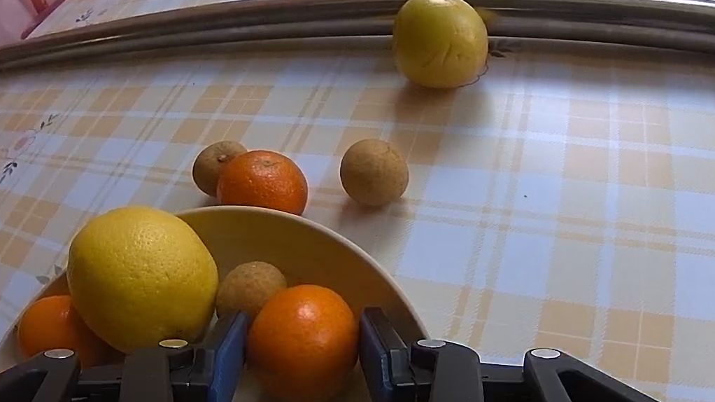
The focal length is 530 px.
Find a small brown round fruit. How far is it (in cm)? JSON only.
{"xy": [373, 171], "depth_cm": 20.1}
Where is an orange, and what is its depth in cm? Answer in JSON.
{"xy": [303, 335], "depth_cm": 12.9}
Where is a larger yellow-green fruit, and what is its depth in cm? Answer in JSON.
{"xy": [140, 269], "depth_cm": 16.6}
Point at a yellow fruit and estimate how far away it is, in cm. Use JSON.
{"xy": [439, 38], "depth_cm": 21.8}
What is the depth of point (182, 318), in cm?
17.0
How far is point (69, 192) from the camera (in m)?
0.301
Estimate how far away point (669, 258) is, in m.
0.154
